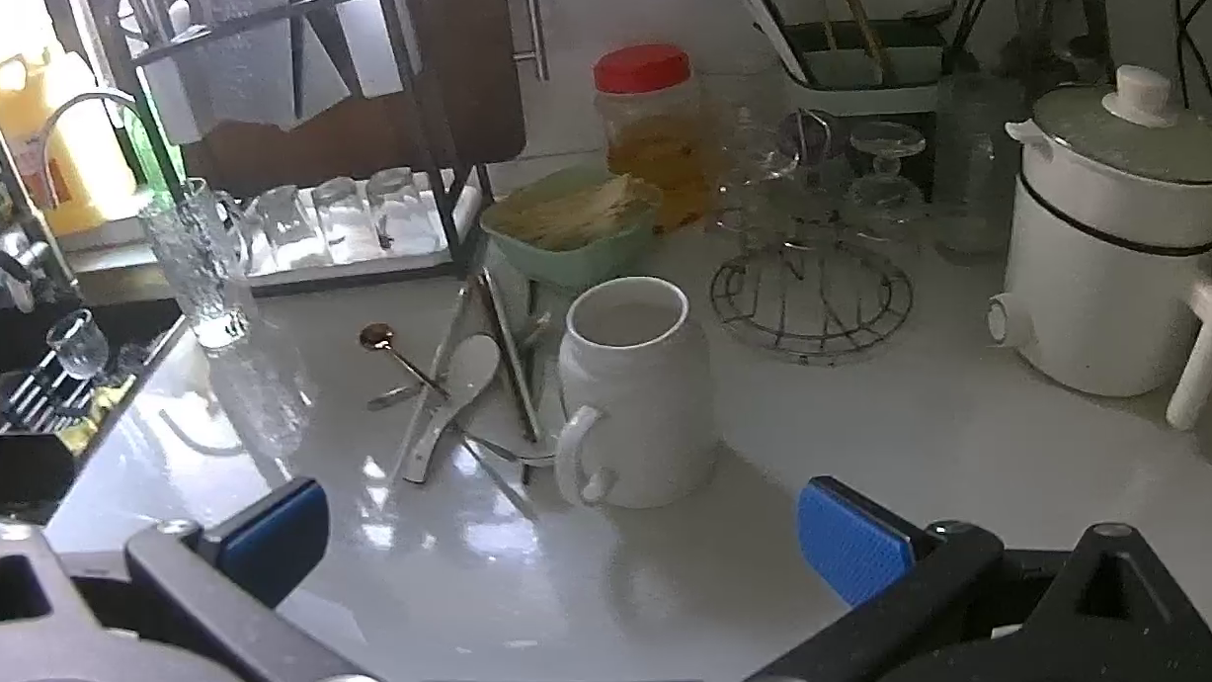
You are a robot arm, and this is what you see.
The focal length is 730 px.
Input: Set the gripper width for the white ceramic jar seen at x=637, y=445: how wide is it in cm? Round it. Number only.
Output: 9
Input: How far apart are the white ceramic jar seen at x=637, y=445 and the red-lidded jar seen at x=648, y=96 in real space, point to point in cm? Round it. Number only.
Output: 37
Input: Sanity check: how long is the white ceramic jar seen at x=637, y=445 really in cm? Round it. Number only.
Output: 14
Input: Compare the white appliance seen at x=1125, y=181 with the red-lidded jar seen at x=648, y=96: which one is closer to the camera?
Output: white appliance
